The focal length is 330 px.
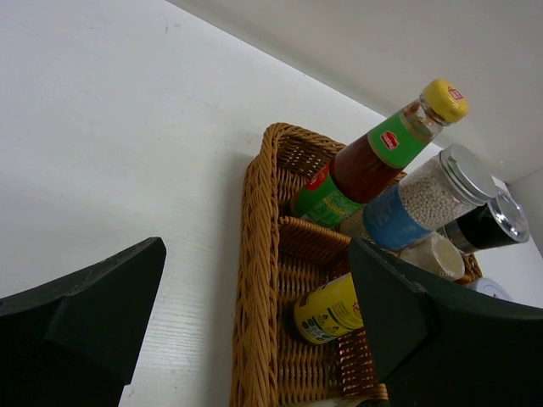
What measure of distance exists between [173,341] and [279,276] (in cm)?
11.5

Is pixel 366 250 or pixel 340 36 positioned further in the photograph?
pixel 340 36

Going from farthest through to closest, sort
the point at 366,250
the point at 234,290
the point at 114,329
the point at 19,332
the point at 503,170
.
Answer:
the point at 503,170 > the point at 234,290 > the point at 366,250 > the point at 114,329 > the point at 19,332

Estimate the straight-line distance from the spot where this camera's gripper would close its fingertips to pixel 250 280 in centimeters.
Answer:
13.2

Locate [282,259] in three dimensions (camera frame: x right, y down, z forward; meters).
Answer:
(0.018, 0.051, 0.329)

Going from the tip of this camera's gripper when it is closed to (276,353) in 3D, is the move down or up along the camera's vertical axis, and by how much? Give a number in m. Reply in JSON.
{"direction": "down", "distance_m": 0.079}

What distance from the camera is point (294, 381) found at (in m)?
0.27

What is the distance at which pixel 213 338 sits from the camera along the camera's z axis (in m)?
0.26

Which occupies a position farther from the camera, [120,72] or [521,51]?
[521,51]

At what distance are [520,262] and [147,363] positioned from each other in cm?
67.0

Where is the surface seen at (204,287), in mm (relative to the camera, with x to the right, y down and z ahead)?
(-52, 67, 279)

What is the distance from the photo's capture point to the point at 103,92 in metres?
0.33

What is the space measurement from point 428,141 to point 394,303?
7.46 inches

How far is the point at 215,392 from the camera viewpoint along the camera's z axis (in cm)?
24.3

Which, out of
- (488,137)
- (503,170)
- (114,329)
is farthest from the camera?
(503,170)

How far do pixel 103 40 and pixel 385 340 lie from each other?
1.347 ft

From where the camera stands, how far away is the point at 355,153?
27.3 centimetres

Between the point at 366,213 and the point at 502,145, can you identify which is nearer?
the point at 366,213

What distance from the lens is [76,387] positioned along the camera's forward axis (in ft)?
0.27

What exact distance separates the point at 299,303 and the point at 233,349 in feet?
0.21

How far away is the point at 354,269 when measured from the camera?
14.1 cm

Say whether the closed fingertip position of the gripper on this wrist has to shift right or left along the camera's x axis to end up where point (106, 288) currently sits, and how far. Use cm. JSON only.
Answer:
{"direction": "left", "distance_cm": 4.3}

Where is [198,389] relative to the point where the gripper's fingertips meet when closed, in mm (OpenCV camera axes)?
(-43, 115, 89)

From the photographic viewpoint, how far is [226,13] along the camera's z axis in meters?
0.51

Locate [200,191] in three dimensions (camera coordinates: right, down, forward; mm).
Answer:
(-64, -17, 327)

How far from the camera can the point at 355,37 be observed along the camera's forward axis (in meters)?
0.53

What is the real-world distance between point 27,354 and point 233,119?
367 millimetres
